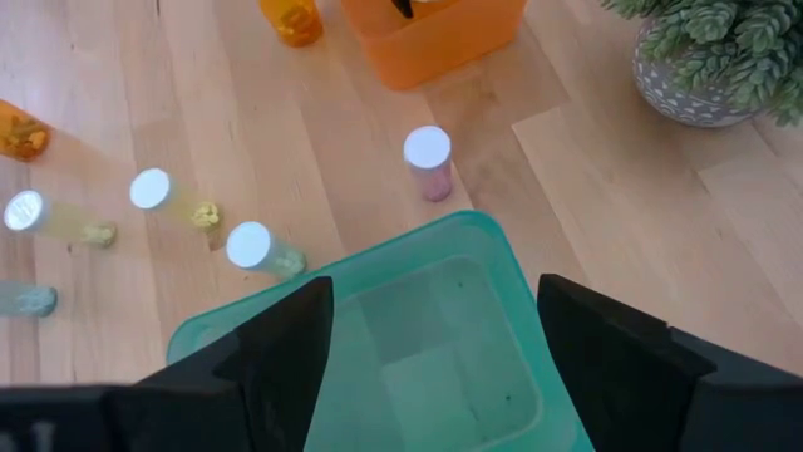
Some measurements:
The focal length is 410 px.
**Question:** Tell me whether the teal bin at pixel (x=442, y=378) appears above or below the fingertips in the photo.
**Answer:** The teal bin at pixel (x=442, y=378) appears below the fingertips in the photo.

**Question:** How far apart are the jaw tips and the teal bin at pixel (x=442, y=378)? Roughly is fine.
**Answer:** The gap from the gripper tips to the teal bin at pixel (x=442, y=378) is around 0.16 m.

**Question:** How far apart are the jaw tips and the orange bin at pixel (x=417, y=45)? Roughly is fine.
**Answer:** The gap from the gripper tips to the orange bin at pixel (x=417, y=45) is around 0.21 m.

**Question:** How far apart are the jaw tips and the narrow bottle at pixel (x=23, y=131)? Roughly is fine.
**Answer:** The gap from the gripper tips to the narrow bottle at pixel (x=23, y=131) is around 0.40 m.

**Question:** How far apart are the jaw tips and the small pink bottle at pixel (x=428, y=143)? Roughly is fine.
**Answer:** The gap from the gripper tips to the small pink bottle at pixel (x=428, y=143) is around 0.13 m.

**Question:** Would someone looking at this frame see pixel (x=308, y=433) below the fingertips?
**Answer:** Yes.

